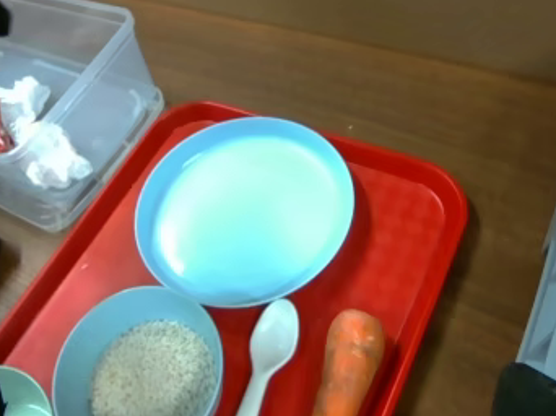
Measured from the gripper's fingertips, which is closer: the pale blue-white bowl at [246, 195] or the carrot?
1: the pale blue-white bowl
2: the carrot
2
The pale blue-white bowl at [246, 195] stays where it is. Does the red tray at [384, 275] need to be moved left or right to reach it?
1: right
2: left
2
Which direction in the image, down or up, should the pale blue-white bowl at [246, 195] be moved toward the red tray at [384, 275]?
1: up
2: down
2
